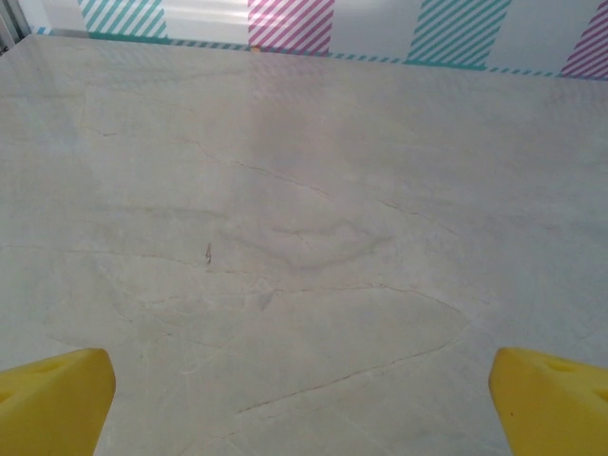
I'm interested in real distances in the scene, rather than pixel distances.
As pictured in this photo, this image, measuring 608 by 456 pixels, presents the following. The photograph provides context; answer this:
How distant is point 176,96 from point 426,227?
0.226 m

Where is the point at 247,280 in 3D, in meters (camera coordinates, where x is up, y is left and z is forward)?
(-0.027, 0.027, 0.194)

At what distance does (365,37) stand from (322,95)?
0.123 meters

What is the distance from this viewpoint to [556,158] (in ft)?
0.948

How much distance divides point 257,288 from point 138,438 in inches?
3.20

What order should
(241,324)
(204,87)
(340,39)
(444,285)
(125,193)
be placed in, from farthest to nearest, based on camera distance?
(340,39) → (204,87) → (125,193) → (444,285) → (241,324)

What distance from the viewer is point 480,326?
0.608 ft

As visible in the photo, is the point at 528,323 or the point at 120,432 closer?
the point at 120,432

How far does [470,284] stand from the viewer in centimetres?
20.2

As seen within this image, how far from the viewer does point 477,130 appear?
0.308 meters

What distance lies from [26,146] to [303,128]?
0.195m

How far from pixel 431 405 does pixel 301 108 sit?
239 mm

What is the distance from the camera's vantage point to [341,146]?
27.8 cm

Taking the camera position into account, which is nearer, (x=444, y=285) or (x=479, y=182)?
(x=444, y=285)

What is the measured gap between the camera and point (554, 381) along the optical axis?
7.2 cm

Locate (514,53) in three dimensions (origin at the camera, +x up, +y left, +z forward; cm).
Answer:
(19.2, -23.6, 40.3)

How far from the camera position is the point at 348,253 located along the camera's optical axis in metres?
0.211

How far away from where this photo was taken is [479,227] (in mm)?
232

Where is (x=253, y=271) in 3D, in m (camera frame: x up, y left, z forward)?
(-0.022, 0.024, 0.198)

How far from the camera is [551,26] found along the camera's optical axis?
0.383 meters

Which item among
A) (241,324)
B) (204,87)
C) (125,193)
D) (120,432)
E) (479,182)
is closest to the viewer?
(120,432)

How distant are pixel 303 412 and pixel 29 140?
0.842 ft

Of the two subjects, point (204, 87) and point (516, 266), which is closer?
point (516, 266)
